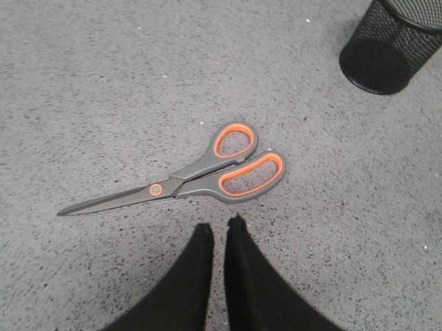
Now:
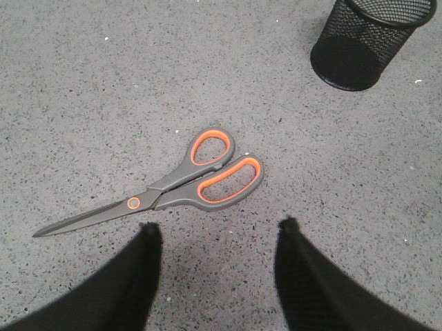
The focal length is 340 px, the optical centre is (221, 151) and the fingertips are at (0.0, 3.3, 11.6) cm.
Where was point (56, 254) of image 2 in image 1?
[78, 233]
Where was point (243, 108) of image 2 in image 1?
[268, 104]
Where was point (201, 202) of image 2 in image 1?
[221, 194]
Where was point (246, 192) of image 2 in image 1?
[267, 188]
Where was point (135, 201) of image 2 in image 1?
[158, 187]
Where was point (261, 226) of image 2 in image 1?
[279, 222]
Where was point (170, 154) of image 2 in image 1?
[194, 145]
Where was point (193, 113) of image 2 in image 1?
[218, 106]
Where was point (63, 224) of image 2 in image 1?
[87, 205]
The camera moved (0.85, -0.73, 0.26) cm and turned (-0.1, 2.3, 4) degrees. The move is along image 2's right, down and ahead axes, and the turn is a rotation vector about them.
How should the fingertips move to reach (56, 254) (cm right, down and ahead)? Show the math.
In image 1: (78, 233)
Lens distortion: small, but there's too little parallax to triangulate reliably
Estimated depth ≈ 27.6 cm
Right of the camera ≈ -13.2 cm
Down from the camera ≈ 8.2 cm
From the fingertips = (right, down, depth) − fingertips = (-13.2, 8.2, 27.6) − (0.0, 3.3, 11.6) = (-13.2, 4.9, 16.0) cm
Would closing now pinch that exact spot? no
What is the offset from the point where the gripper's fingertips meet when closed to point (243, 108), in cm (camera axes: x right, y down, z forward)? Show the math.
In image 1: (268, 104)
Lens distortion: small
Without the rotation = (268, 104) rotated by (0.1, -2.3, -4) degrees = (251, 101)
Disparity in x = 251 − 243 = 8 px, too small to triangulate
Estimated depth ≈ 35.8 cm
Right of the camera = (x − centre x) × depth / focal length = (243 − 221) × 35.8 / 340 = 2.3 cm
Down from the camera = (y − centre y) × depth / focal length = (108 − 151) × 35.8 / 340 = -4.5 cm
From the fingertips = (right, down, depth) − fingertips = (2.3, -4.5, 35.8) − (0.0, 3.3, 11.6) = (2.3, -7.8, 24.2) cm
Would closing now pinch that exact spot? no
